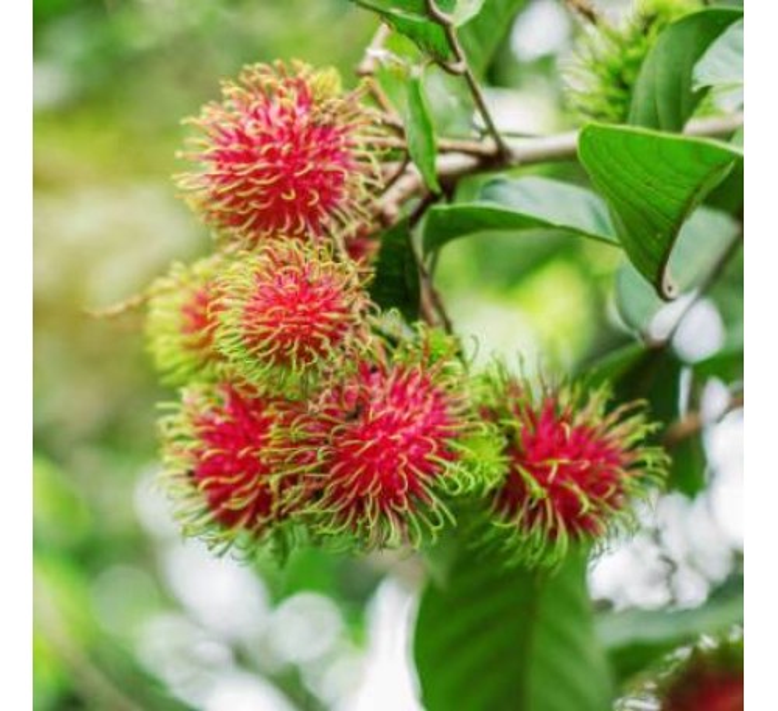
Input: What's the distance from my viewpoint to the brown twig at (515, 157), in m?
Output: 0.821
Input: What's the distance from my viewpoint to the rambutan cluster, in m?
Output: 0.750
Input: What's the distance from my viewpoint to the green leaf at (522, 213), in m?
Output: 0.776
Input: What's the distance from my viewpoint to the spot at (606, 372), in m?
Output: 0.895
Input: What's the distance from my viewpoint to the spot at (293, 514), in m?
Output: 0.753
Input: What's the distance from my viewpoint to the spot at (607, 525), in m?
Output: 0.807
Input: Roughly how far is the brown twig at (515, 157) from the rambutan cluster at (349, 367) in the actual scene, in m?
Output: 0.110
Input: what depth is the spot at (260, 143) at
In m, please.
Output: 0.765
